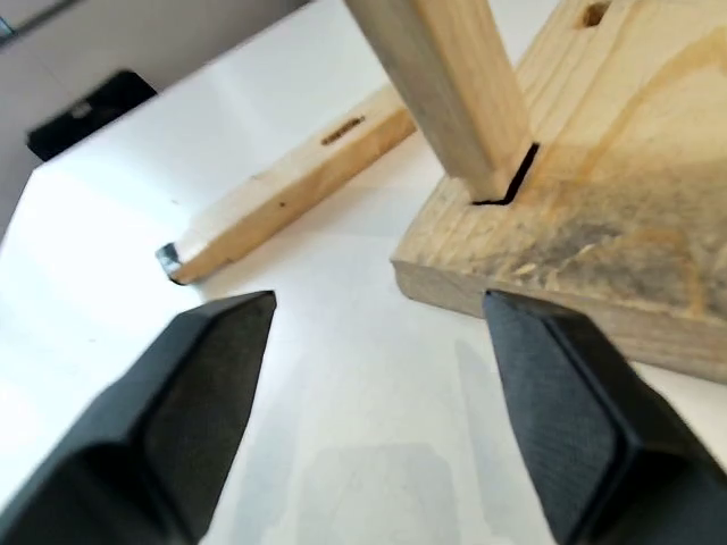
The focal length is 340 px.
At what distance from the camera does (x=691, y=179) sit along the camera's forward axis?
10.0cm

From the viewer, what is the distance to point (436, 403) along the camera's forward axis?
0.111m

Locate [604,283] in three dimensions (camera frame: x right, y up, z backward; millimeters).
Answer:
(65, 2, -94)

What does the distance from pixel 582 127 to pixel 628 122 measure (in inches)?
0.57

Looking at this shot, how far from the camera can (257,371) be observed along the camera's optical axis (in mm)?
91

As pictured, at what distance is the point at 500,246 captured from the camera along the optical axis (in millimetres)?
116

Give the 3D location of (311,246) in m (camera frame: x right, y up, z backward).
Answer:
(-0.030, 0.023, -0.185)

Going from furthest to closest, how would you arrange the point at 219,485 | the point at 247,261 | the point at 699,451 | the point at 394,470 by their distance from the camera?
the point at 247,261, the point at 394,470, the point at 219,485, the point at 699,451

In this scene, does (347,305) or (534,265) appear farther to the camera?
(347,305)

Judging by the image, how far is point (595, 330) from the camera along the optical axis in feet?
0.217

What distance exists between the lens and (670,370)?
9.5 centimetres

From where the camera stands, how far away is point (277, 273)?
7.15 inches

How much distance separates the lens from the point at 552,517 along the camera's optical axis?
0.065 metres

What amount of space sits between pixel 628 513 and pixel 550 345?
0.028m

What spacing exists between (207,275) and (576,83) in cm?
20.8

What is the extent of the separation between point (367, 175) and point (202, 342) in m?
0.167

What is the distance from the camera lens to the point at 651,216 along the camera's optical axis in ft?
0.324

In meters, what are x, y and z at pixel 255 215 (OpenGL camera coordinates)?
(-0.063, 0.042, -0.194)

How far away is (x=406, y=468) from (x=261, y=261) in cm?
13.3

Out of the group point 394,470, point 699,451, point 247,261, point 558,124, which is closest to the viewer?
point 699,451

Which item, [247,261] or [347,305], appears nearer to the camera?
[347,305]

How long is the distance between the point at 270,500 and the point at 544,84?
0.200 meters

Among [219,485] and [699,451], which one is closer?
[699,451]
